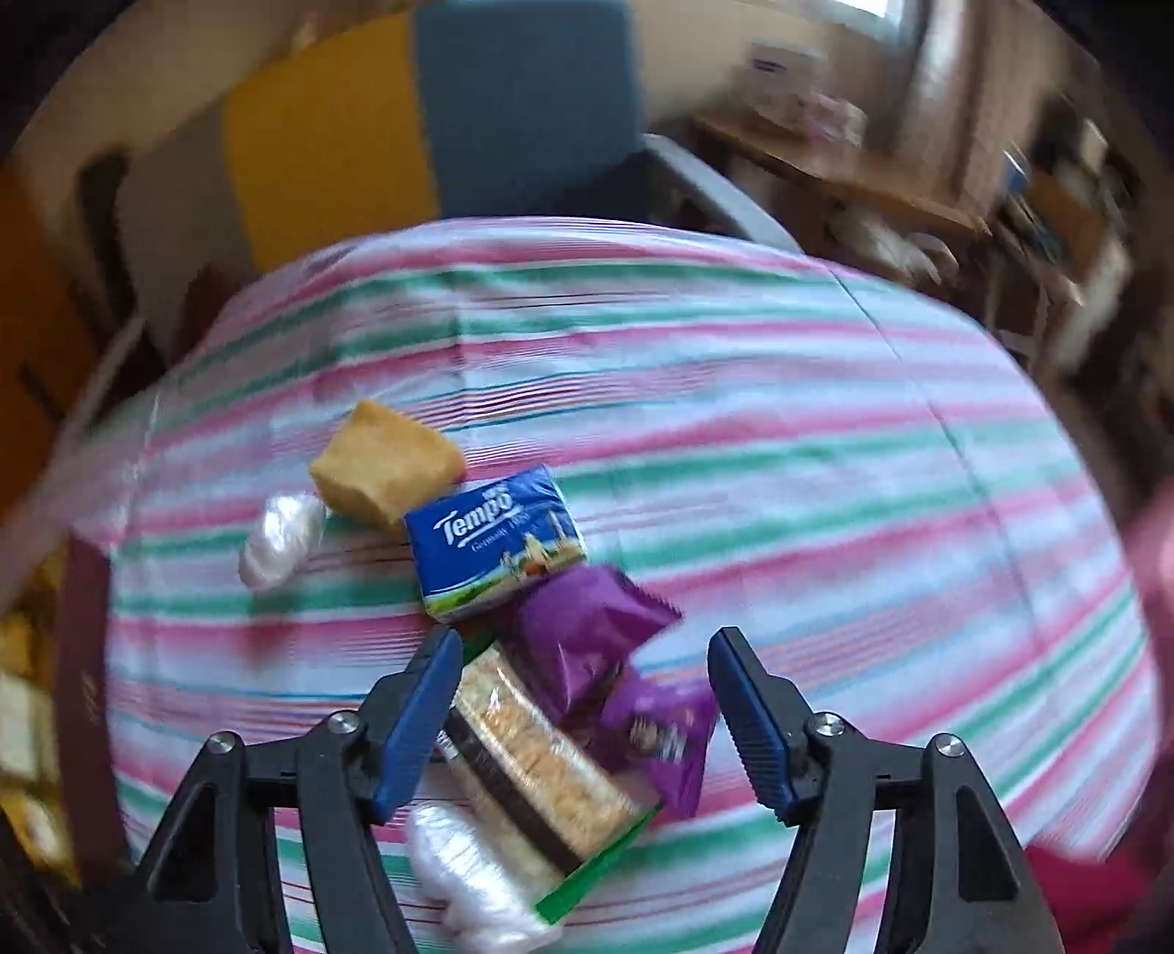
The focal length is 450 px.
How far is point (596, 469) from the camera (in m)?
0.24
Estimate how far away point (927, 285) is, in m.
0.65
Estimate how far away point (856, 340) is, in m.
0.29
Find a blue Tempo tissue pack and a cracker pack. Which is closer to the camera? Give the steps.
Blue Tempo tissue pack: pixel (499, 539), depth ≈ 19.3 cm
Cracker pack: pixel (535, 792), depth ≈ 14.0 cm
Comparison: 14.0 < 19.3
Answer: cracker pack
